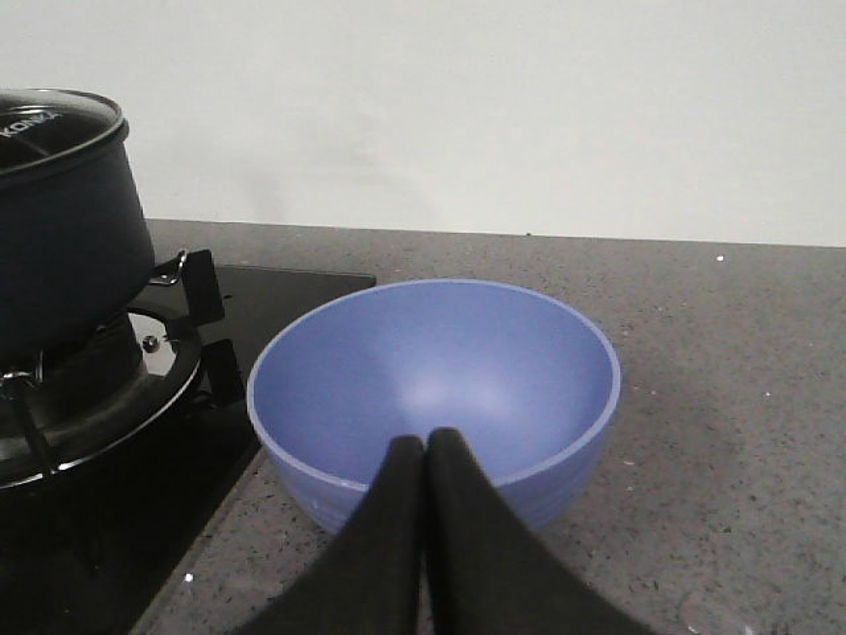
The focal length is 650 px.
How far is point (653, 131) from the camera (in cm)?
48.7
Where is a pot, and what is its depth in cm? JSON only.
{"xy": [61, 240], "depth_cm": 29.2}
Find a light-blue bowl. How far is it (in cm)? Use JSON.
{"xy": [436, 389], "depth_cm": 33.6}
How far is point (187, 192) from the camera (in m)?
0.623
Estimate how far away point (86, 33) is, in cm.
57.3
